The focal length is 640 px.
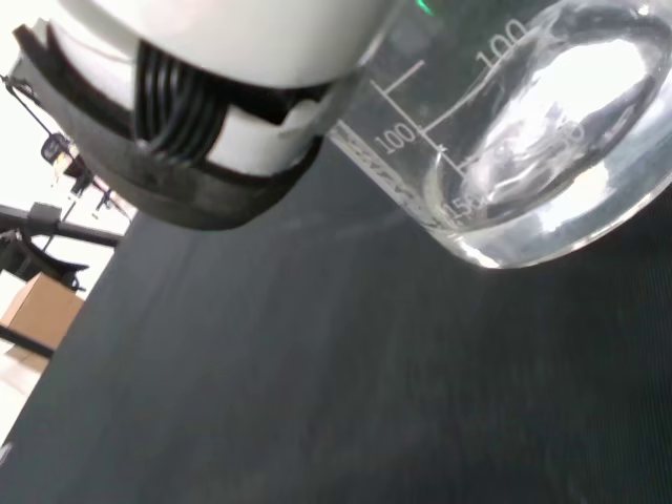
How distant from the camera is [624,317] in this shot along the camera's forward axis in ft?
0.43

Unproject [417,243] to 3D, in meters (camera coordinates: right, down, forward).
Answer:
(0.026, -0.003, 0.211)

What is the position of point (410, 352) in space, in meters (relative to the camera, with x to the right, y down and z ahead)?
(0.020, 0.028, 0.181)

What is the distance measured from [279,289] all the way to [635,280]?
0.554 ft

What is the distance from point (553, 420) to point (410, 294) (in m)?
0.07

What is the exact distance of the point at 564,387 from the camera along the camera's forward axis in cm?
13.4

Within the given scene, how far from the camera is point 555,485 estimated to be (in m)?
0.12

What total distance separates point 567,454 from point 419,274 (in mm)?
83

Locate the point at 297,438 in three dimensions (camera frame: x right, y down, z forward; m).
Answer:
(-0.013, 0.058, 0.201)

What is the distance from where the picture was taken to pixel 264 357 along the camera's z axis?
9.92 inches

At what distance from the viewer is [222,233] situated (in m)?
0.40

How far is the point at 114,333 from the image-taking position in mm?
467

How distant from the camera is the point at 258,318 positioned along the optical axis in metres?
0.28

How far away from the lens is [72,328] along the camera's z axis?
611 mm

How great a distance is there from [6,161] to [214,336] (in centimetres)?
494.8

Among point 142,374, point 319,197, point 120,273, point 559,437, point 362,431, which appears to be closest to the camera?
point 559,437

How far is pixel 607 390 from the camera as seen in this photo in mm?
125

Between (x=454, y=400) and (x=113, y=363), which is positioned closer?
(x=454, y=400)

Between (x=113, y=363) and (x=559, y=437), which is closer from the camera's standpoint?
(x=559, y=437)

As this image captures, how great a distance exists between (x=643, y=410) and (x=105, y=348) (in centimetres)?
41.2

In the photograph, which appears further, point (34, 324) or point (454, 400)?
point (34, 324)

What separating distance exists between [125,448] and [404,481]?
0.661 ft

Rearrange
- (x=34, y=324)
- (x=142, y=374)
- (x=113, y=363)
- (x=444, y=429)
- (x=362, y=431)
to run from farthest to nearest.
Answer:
1. (x=34, y=324)
2. (x=113, y=363)
3. (x=142, y=374)
4. (x=362, y=431)
5. (x=444, y=429)
